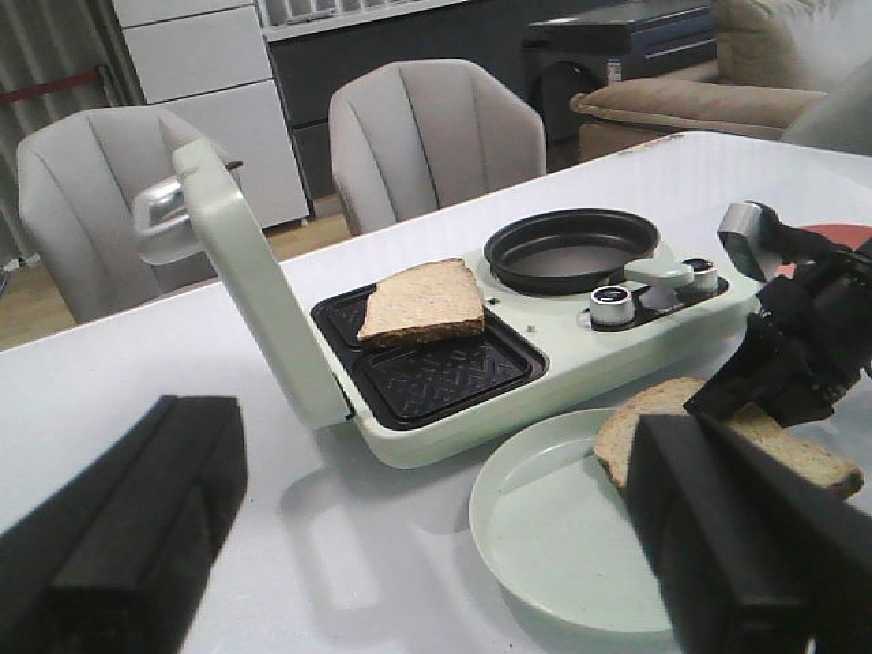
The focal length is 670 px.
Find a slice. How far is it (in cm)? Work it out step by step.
Pixel: (428, 303)
Edge pixels: (367, 311), (479, 293)
Apparent size = √((479 - 367)² + (311 - 293)²) = 113 px
Actual size ≈ 10.1 cm
Distance from the camera = focal length · actual size / apparent size = 670 · 10.1 / 113 = 59.9 cm
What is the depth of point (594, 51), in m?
2.147
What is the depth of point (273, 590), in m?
0.427
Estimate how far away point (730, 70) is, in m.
1.876
